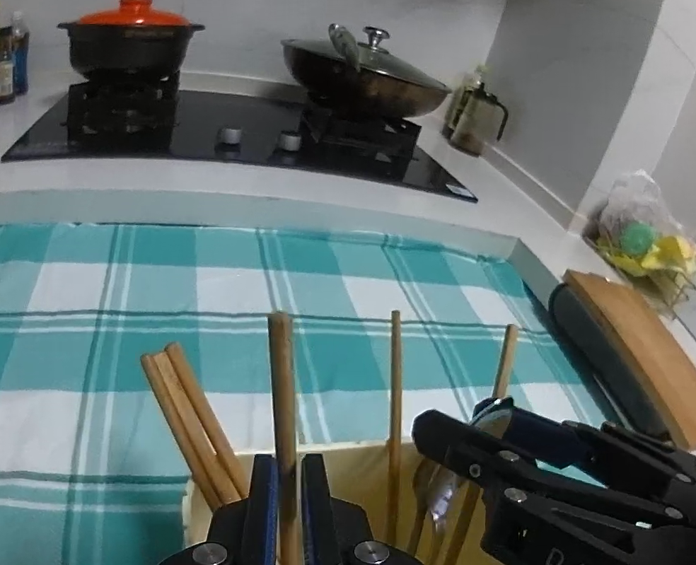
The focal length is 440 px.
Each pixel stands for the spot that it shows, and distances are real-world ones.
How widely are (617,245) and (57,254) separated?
91.4 centimetres

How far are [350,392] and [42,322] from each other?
0.290 meters

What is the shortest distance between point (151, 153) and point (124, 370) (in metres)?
0.339

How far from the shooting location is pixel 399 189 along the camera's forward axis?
66.3 centimetres

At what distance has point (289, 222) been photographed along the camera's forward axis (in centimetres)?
54.4

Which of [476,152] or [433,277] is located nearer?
[433,277]

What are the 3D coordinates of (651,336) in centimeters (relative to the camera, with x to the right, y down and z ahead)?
(45.4, 5.5, 53.0)

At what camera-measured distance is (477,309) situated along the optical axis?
0.558m

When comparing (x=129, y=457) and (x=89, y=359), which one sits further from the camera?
(x=89, y=359)

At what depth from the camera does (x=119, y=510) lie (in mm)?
225

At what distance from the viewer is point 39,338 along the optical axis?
31.1cm

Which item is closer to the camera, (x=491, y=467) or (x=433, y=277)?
(x=491, y=467)

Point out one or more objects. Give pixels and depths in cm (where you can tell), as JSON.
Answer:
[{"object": "shiny black glass hob", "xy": [218, 126]}, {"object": "unvarnished wooden board", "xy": [649, 348], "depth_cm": 49.4}]

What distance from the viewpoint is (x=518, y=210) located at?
31.47 inches

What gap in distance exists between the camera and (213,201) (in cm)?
49.6

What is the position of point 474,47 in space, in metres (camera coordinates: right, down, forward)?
(0.356, -0.640, 1.025)

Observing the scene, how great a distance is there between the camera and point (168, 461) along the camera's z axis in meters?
0.268

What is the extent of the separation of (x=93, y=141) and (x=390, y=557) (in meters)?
0.635
